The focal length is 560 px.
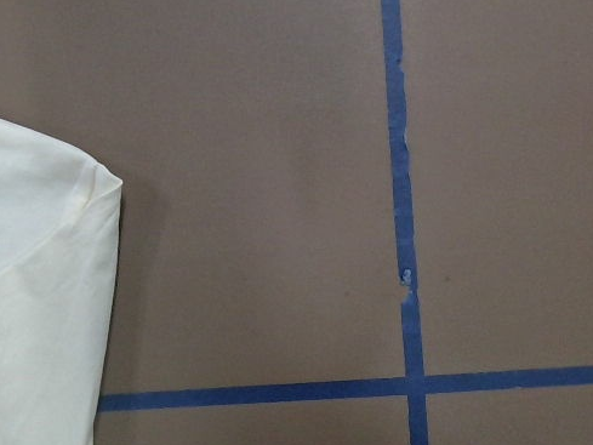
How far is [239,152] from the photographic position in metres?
0.309

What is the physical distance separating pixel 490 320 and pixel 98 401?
22.2 cm

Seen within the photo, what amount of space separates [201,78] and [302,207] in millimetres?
91

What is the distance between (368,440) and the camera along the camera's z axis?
0.309m

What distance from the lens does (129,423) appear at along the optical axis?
12.25 inches

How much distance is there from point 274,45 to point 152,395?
207 mm

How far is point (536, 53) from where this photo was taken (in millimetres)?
306

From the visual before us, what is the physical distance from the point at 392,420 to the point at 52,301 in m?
0.199

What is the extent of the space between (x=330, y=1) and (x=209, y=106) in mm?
87

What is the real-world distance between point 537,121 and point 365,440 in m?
0.196

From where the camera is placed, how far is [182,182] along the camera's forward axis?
31.0 centimetres

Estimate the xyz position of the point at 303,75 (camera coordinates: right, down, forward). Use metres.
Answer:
(0.004, -0.080, 0.308)

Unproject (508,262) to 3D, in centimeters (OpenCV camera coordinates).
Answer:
(11.4, 2.2, 30.7)

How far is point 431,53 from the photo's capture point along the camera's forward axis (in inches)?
12.08

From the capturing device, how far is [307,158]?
0.308 meters

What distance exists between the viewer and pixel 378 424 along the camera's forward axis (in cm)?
30.9

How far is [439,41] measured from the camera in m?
0.307

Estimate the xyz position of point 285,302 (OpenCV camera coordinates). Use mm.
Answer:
(-6, 44, 309)
